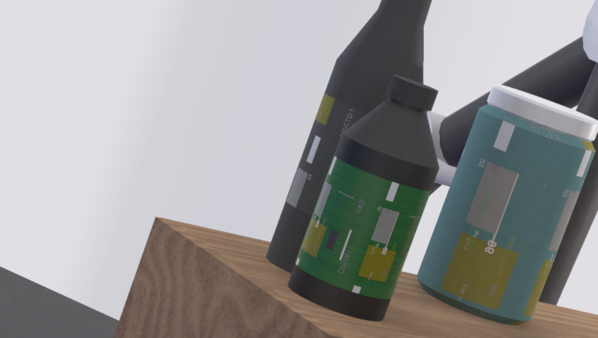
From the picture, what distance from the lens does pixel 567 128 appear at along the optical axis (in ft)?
4.151

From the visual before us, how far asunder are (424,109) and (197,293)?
0.184 metres

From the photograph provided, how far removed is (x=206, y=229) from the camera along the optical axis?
124.4 cm

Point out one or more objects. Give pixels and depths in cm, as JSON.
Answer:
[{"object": "bottle", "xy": [370, 206], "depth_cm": 111.9}]

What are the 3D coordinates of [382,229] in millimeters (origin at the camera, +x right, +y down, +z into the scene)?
(50, 36, 1122)

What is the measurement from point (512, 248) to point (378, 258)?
0.574ft

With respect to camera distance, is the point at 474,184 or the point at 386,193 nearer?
the point at 386,193

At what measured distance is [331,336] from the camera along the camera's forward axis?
105.6 cm

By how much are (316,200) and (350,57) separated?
3.70 inches

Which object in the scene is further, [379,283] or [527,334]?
[527,334]

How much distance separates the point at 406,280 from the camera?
52.12 inches

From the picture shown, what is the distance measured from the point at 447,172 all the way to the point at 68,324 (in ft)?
13.714

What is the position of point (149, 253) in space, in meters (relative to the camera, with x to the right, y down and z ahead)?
(-0.098, 0.056, 1.219)

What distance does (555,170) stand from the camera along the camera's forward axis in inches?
49.85

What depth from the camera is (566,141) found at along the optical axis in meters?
1.265

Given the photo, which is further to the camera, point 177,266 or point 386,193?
point 177,266

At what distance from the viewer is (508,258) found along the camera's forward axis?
1.272 meters

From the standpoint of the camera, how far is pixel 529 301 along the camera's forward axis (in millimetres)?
1291
